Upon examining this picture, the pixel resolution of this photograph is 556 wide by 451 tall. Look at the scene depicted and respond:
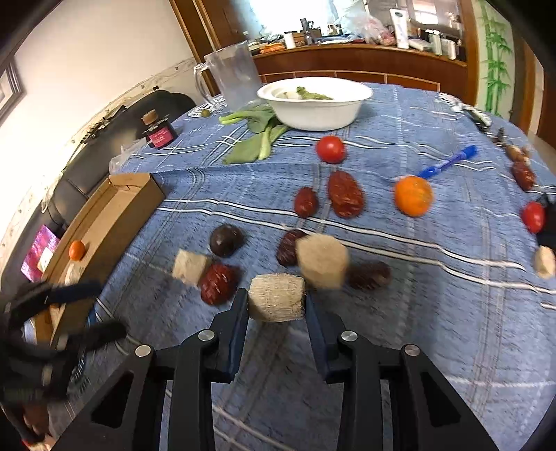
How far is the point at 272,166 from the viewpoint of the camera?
20.0 cm

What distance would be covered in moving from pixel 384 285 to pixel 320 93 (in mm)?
290

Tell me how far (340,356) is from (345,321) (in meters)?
0.05

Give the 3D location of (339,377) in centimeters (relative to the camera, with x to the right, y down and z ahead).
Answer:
(2.4, 5.1, 6.4)

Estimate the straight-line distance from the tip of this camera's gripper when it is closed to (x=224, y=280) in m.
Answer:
0.04

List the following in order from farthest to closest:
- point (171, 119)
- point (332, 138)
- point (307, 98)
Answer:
point (171, 119) > point (307, 98) > point (332, 138)

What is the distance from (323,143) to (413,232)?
123mm

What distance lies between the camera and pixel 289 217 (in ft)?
0.57

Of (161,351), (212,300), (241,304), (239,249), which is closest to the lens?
(161,351)

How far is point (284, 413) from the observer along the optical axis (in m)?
0.09

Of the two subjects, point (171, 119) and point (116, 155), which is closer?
point (116, 155)

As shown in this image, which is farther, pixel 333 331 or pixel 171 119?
pixel 171 119

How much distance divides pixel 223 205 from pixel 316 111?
0.486 feet

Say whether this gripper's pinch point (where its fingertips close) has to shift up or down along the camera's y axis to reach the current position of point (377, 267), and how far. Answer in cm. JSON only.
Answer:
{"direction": "up", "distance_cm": 2.0}

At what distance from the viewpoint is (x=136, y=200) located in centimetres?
20.9

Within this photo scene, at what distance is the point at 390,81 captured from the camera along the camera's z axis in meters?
0.51

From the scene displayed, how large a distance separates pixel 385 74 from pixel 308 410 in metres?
0.87

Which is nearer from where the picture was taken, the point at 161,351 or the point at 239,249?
the point at 161,351

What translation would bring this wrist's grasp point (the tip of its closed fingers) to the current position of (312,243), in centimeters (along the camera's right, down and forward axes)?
(2.2, -3.4, 0.0)

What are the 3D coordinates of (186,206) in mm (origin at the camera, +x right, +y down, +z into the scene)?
(-100, -38, 226)

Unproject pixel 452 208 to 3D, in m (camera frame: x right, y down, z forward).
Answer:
(0.149, -0.026, 0.131)

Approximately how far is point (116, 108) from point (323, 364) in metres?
1.59

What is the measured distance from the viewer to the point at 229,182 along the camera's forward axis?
22.6 centimetres

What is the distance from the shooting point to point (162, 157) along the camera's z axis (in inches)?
13.80

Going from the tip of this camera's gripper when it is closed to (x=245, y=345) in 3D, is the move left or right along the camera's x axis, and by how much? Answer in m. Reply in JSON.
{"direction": "left", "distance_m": 0.020}

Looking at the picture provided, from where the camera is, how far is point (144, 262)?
0.626 feet

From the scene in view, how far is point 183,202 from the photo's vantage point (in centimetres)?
23.2
